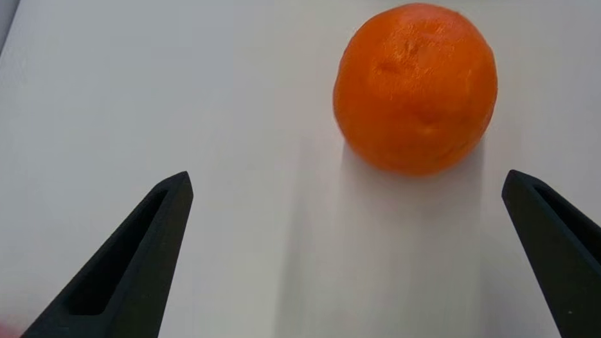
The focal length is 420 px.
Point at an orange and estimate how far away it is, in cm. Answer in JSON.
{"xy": [416, 87], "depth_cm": 16.2}
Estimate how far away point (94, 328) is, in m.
0.070
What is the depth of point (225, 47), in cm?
26.5
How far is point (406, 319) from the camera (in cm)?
21.0
